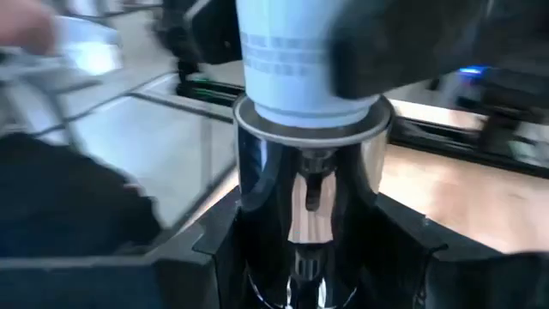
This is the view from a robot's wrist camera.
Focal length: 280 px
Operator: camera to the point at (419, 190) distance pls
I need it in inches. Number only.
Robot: 15.7
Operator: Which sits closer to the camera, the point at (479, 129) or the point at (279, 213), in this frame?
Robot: point at (279, 213)
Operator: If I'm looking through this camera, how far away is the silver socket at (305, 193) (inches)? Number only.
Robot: 2.6
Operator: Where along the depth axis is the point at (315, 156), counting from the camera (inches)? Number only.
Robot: 2.4
